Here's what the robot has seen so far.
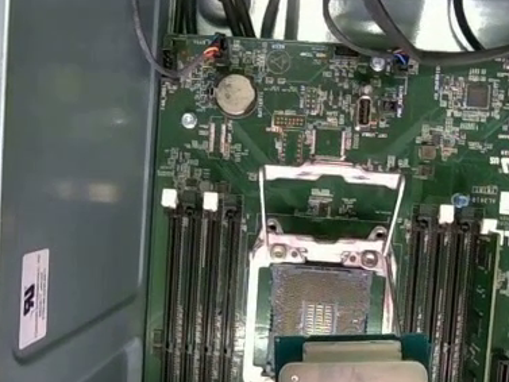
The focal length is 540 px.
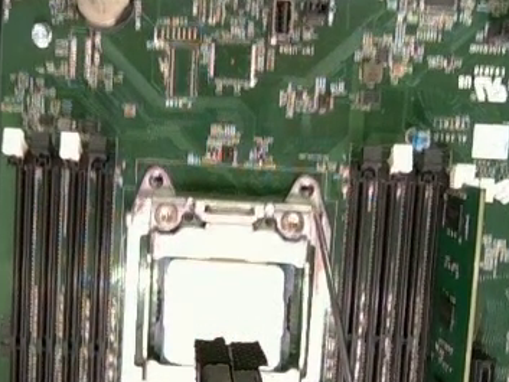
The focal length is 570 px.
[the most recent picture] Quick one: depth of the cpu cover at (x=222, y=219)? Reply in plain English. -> The estimated depth of the cpu cover at (x=222, y=219) from the camera is 21 cm.
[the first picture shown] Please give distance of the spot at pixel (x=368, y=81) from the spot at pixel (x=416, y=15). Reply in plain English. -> The vector from the spot at pixel (x=368, y=81) to the spot at pixel (x=416, y=15) has a length of 5 cm.
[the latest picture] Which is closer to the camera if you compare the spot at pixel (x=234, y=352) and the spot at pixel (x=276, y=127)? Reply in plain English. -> Of the spot at pixel (x=276, y=127) and the spot at pixel (x=234, y=352), the one nearer the lens is the spot at pixel (x=234, y=352).
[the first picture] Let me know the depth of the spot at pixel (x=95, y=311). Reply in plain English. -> The scene depth at the spot at pixel (x=95, y=311) is 23 cm.
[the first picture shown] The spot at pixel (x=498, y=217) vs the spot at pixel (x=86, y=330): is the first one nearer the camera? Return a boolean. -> False
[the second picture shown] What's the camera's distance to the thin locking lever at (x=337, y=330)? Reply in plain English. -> The camera is separated from the thin locking lever at (x=337, y=330) by 22 cm.
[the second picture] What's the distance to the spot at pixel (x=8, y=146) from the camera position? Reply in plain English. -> The camera sees the spot at pixel (x=8, y=146) at a depth of 19 cm.
